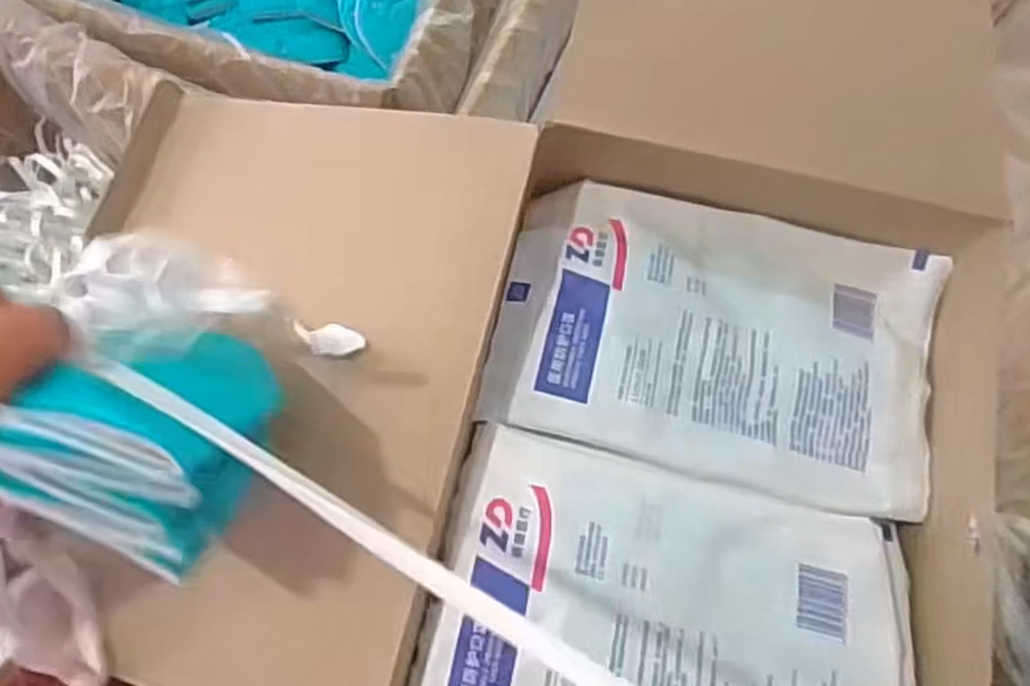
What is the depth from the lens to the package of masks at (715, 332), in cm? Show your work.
Edges: (502, 297), (931, 389)
True size parallel to the image plane ≈ 19.6 cm
Apparent size = √((931 - 502)² + (389 - 297)²) = 439 px
Focal length ≈ 850 px
Depth = focal length · true size / apparent size = 850 · 19.6 / 439 = 37.9 cm
